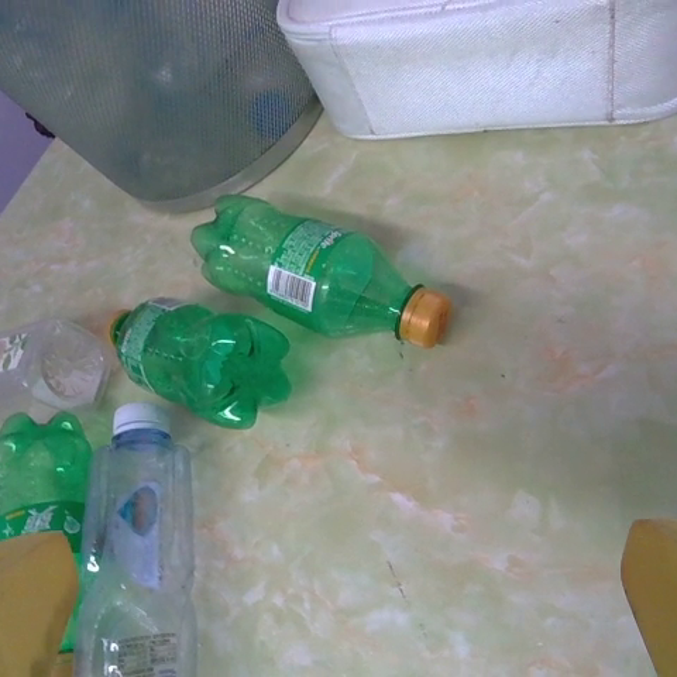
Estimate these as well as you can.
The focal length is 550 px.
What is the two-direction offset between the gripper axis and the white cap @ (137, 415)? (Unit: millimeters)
left by 118mm / down by 102mm
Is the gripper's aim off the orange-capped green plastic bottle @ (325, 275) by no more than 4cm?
yes
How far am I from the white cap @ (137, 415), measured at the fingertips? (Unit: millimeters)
256mm
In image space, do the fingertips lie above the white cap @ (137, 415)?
no
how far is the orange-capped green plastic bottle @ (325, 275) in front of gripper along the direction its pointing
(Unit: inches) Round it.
8in
